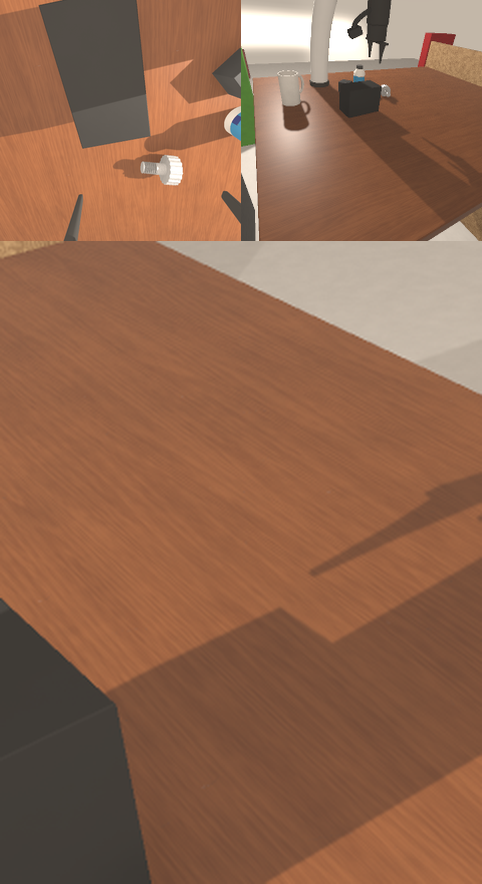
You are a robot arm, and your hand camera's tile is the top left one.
Input: Camera distance of point <181, 79>, in centimeters? Return JSON.
Output: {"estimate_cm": 24.9}
Input: If you stretched a string from the box at <100, 64> straight to the bolt at <165, 170>, how long would it be, in centimeters? Return JSON.
Output: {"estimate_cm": 20.3}
Input: Point <106, 140> is how far from the camera, in centimeters? Return JSON.
Output: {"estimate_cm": 16.8}
Input: Compute the depth of the bolt at <165, 170> in camera coordinates. In centimeters, please. Return JSON.
Output: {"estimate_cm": 27.1}
Input: depth of the box at <100, 64>
In centimeters, please. Return JSON.
Output: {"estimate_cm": 14.0}
